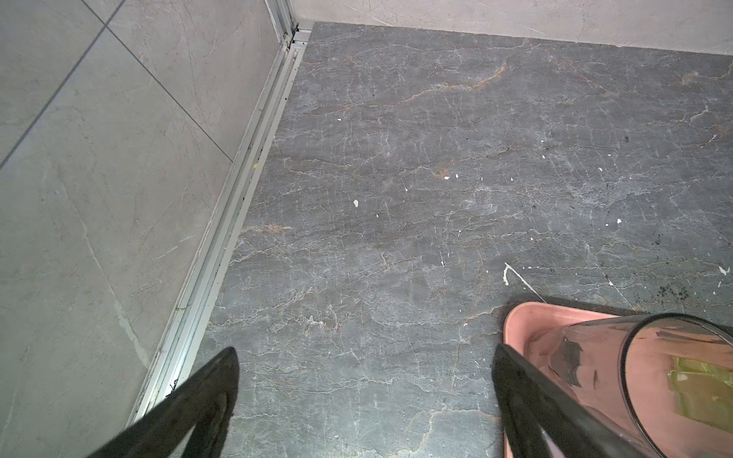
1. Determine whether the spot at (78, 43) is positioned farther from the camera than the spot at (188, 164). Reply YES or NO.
NO.
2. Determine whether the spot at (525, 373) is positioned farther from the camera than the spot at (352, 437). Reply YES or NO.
NO.
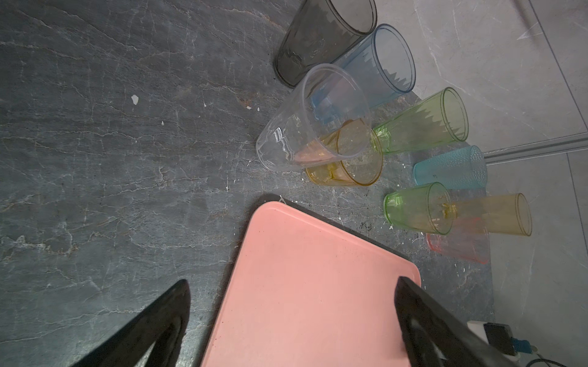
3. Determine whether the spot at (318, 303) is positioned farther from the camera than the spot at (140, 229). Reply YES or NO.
YES.
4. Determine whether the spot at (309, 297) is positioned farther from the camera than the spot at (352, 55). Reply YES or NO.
YES.
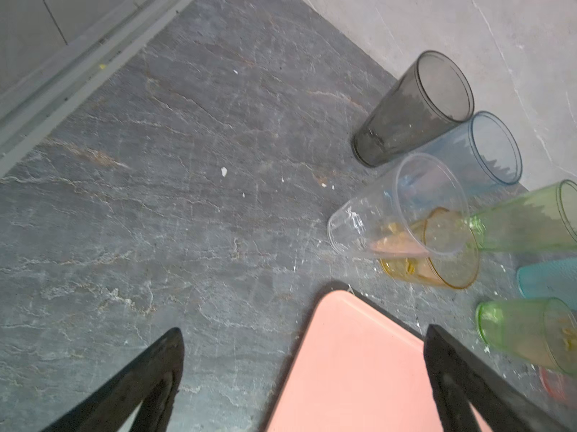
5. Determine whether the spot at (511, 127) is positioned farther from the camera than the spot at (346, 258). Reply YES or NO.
YES.
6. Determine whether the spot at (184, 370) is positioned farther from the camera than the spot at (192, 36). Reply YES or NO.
NO.
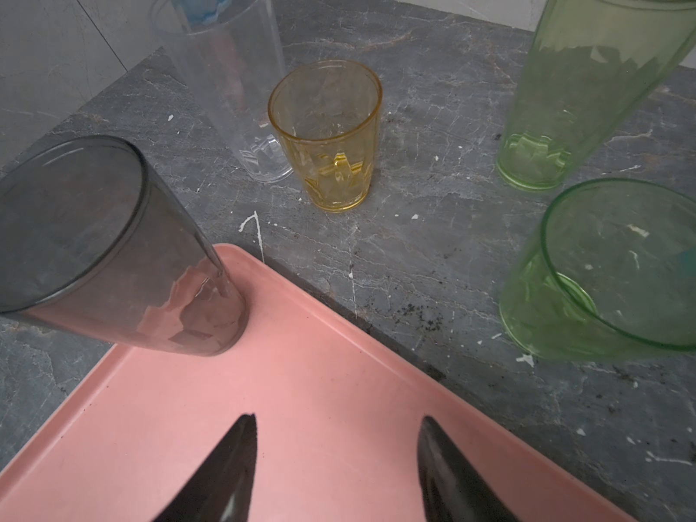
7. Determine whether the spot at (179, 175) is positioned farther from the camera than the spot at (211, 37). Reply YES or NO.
YES.
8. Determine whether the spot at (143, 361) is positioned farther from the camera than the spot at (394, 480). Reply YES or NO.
YES.
